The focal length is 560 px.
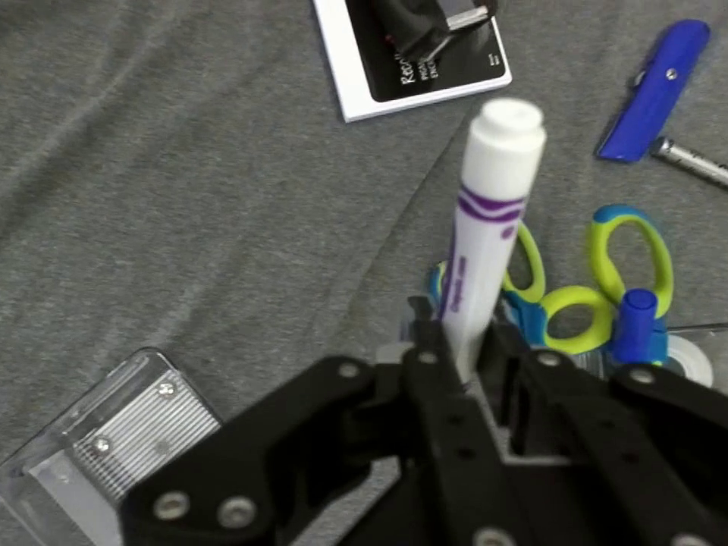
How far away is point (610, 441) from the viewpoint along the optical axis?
92 millimetres

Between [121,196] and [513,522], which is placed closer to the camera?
[513,522]

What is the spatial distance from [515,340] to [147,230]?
285mm

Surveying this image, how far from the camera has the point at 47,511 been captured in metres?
0.34

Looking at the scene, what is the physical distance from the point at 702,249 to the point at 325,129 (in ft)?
0.98

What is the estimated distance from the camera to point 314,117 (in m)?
0.39

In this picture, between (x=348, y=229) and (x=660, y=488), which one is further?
(x=348, y=229)

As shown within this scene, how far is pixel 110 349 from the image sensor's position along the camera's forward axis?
350mm

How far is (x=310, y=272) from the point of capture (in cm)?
37.7

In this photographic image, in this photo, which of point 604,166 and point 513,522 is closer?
point 513,522

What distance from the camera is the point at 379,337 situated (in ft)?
1.25

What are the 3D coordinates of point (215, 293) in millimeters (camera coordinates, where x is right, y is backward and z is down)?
(-97, -364, 14)

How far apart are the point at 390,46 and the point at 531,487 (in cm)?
35.6

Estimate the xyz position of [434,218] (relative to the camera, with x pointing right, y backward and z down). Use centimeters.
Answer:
(5.0, -39.6, -3.9)

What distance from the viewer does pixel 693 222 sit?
0.43 m

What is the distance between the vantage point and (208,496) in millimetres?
84

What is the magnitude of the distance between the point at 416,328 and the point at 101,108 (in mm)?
304
